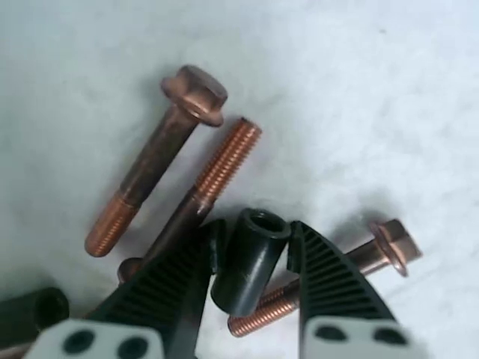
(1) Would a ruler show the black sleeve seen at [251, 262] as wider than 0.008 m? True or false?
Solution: True.
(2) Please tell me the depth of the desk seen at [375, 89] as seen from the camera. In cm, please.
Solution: The depth is 11.7 cm.
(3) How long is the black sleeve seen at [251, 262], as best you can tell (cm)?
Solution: About 4.1 cm, I think.
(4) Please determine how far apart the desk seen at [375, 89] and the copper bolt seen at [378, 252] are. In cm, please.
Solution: 5.9 cm or so.
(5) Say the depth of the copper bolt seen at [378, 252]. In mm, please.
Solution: It's roughly 125 mm from the lens.
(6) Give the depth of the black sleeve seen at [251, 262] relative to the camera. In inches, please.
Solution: 4.7 in from the camera.
